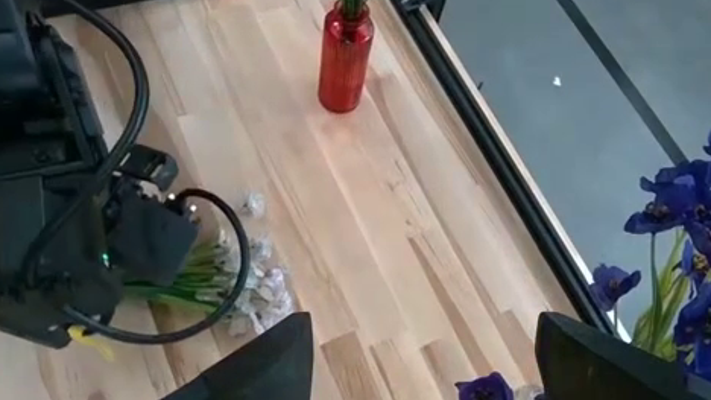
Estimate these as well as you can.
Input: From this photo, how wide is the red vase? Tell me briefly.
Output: 5.0 cm or so.
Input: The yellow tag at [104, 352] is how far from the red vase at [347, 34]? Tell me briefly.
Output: Straight line: 37.9 cm.
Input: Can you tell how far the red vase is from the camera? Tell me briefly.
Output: Its depth is about 49.0 cm.
